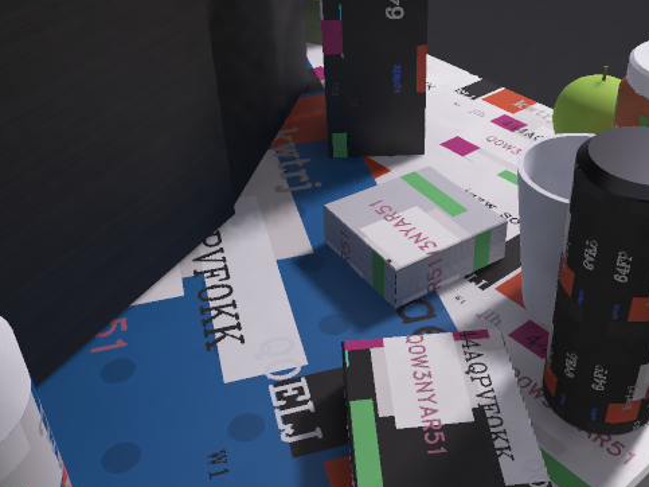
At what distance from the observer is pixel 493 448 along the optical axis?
313 mm

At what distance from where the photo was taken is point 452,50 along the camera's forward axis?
8.444 feet

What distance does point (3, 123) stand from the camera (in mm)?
336

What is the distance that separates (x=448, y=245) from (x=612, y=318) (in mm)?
131

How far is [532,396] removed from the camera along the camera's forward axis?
37.1 cm

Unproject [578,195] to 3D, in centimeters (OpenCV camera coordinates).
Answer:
(9.8, -1.8, 29.4)

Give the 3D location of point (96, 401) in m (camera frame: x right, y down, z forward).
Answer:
(-0.107, 0.074, 0.388)

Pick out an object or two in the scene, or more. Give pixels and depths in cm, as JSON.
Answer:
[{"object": "can", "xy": [624, 275], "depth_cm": 29.2}]

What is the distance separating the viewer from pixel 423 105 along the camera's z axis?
53.3 centimetres

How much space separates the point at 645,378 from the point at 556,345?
0.039 m

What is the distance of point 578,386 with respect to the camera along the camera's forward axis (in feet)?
1.101

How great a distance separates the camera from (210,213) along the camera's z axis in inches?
18.89

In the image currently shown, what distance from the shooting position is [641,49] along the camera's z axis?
1.358ft
